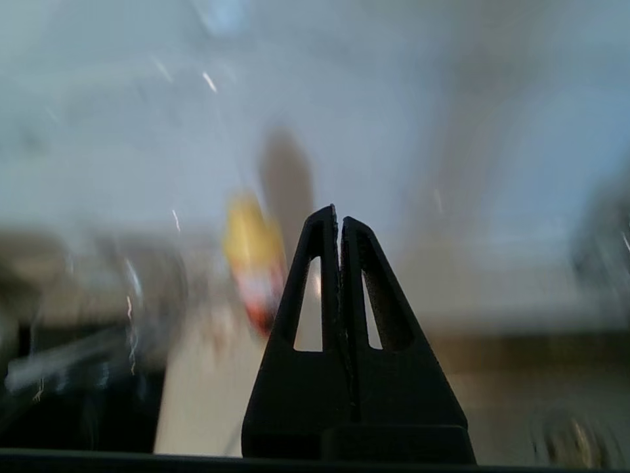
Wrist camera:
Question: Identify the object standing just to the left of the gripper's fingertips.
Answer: It looks like a small bottle with a yellow top and a red lower part.

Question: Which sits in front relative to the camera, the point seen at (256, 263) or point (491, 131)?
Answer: The point seen at (256, 263), by the look of it.

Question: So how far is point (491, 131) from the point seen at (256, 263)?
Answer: It comes to 0.276 m.

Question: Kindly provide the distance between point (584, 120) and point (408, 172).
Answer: Somewhere around 0.178 m.

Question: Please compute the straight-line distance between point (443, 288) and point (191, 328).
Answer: Somewhere around 0.333 m.

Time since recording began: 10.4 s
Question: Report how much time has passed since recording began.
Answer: 10.4 seconds

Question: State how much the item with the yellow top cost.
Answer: Can't tell its price from the photo.

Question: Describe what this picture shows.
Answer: A blurry view past a black two-fingered gripper shows a yellow and red bottle on a light counter against a pale wall, with dark and shiny shapes at the lower left.

